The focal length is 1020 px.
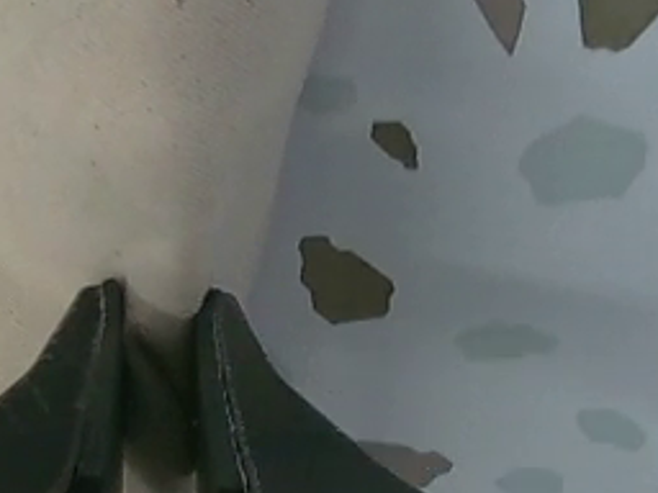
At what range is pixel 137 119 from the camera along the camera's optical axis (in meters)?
0.165

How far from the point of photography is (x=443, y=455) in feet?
0.648

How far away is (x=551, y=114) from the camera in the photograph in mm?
171

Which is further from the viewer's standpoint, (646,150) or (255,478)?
(646,150)

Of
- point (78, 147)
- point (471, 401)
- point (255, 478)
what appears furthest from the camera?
point (471, 401)

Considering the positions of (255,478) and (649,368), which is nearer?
(255,478)

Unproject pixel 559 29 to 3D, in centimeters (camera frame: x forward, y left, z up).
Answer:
(16.6, -3.6, 3.5)

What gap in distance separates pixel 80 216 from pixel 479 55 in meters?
0.072

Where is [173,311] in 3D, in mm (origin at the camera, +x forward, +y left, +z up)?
(150, 23, -10)

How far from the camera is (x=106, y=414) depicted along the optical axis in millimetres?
103

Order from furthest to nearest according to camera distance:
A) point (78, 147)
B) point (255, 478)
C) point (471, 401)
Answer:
point (471, 401), point (78, 147), point (255, 478)

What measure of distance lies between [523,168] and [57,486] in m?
0.116

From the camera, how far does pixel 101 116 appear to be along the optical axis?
167 mm

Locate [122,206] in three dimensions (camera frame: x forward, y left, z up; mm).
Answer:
(168, 35, 7)

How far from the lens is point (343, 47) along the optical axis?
0.174m

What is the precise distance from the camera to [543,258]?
0.180 m

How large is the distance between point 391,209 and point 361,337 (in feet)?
0.086

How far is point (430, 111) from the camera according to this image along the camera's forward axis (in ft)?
0.574

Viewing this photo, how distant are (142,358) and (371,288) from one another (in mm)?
55

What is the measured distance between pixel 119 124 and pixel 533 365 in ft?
0.277

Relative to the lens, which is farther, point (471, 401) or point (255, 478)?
point (471, 401)

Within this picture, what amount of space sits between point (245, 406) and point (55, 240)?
0.088m

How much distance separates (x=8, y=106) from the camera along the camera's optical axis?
0.172m
